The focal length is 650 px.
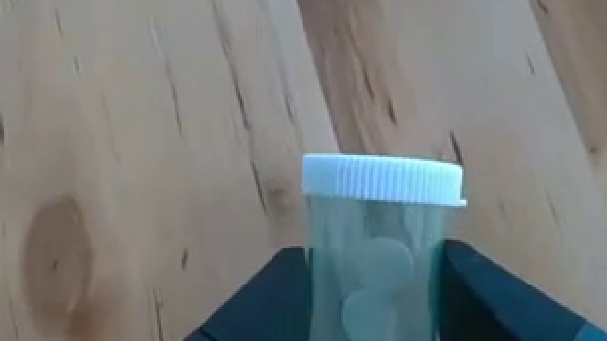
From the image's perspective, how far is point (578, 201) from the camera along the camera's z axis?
0.116 meters

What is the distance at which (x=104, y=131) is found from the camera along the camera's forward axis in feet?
0.460

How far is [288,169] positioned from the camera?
0.129 meters

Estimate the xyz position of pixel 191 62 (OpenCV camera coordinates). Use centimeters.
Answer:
(-2.4, -2.3, 13.8)

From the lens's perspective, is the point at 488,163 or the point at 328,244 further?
the point at 488,163

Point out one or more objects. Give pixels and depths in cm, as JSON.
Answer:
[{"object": "cap", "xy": [383, 177], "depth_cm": 9.5}, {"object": "pale green-tinted medicine bottle", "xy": [367, 302], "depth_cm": 9.9}]

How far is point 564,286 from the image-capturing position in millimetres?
114

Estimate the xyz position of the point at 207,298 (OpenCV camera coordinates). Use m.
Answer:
(-0.019, 0.025, 0.129)

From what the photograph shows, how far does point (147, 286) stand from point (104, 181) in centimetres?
2.5

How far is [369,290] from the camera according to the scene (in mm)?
98

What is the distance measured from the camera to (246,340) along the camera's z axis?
7.2 centimetres

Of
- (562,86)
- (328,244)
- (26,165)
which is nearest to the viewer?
(328,244)

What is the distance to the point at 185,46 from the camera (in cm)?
13.9

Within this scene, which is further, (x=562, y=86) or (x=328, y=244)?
(x=562, y=86)

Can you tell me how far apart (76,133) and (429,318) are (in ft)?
0.284

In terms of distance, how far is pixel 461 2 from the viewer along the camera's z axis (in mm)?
126

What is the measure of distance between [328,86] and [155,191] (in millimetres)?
42

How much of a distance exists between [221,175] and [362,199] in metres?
0.044
